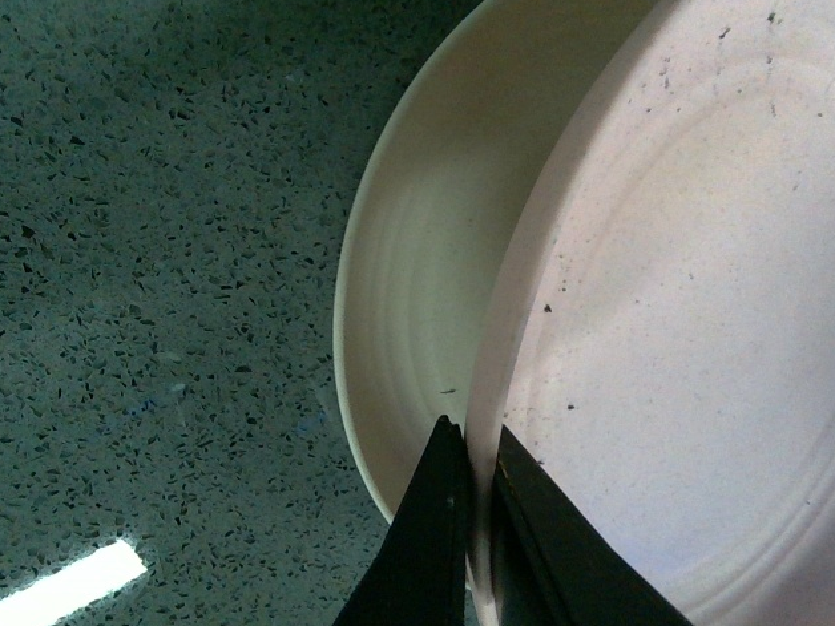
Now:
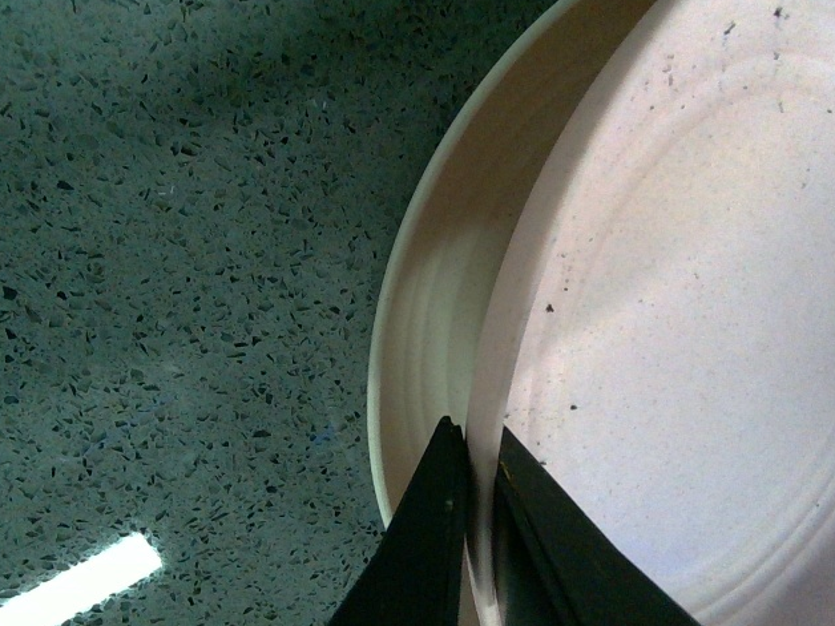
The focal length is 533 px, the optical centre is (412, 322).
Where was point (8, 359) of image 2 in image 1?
[24, 290]
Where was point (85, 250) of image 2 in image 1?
[93, 197]
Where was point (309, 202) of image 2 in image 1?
[287, 164]
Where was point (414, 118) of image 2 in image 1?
[379, 95]
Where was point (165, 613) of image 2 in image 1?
[155, 530]
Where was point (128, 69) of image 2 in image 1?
[133, 44]
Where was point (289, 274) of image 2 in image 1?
[269, 226]
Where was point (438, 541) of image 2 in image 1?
on the gripper
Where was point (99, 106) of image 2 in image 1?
[108, 74]
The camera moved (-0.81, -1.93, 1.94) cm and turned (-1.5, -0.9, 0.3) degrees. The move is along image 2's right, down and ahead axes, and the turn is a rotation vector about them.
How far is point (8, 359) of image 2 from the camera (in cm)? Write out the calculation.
Match in image 1: (24, 290)
Lens distortion: small
Corrected for the turn = (24, 290) rotated by (1.5, 0.9, -0.3) degrees = (36, 278)
Shift in y = 278 − 359 = -81 px
Pixels from centre = 278 − 322 = -44 px
Depth = (focal length × move down − pixels from centre × move ahead) / shift = (533 × (-1.93) − (-44) × 1.94) / (-81) = (-1028.69 − (-85.36)) / (-81) = -943.33 / (-81) = 11.6 cm
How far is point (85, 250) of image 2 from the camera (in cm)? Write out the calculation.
Match in image 1: (93, 197)
Lens distortion: small
Corrected for the turn = (93, 197) rotated by (1.5, 0.9, -0.3) degrees = (102, 185)
Shift in y = 185 − 250 = -65 px
Pixels from centre = 185 − 322 = -137 px
Depth = (focal length × move down − pixels from centre × move ahead) / shift = (533 × (-1.93) − (-137) × 1.94) / (-65) = (-1028.69 − (-265.78)) / (-65) = -762.91 / (-65) = 11.7 cm
